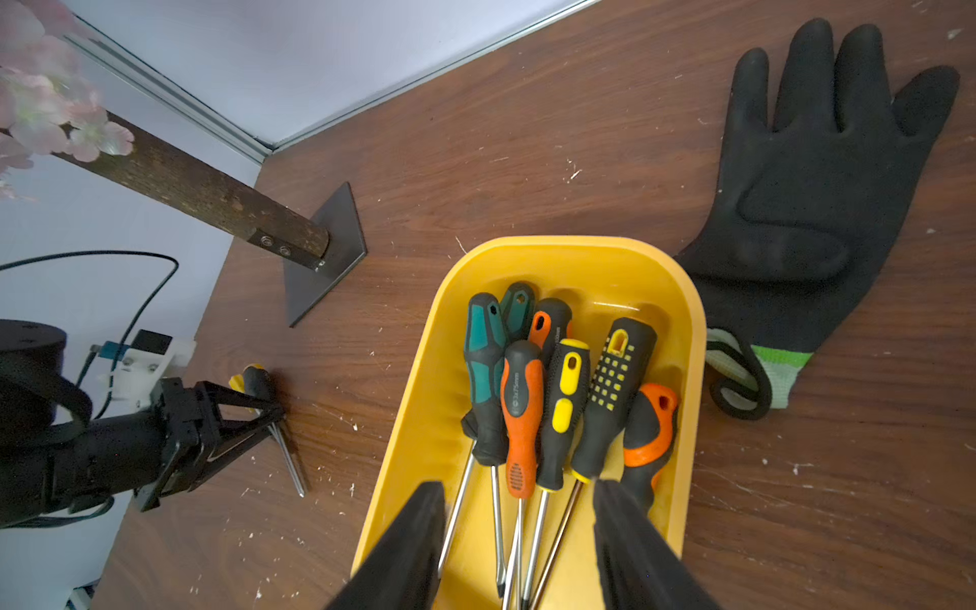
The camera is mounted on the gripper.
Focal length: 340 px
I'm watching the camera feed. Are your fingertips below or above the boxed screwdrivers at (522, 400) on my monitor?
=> below
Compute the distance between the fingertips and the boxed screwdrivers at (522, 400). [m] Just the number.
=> 0.105
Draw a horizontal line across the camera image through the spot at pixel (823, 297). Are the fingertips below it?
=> yes
